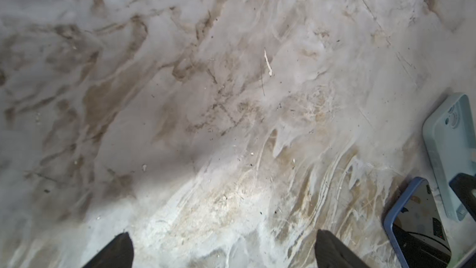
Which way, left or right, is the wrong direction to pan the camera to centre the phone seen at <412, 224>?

left

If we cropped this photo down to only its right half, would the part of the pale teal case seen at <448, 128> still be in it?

yes

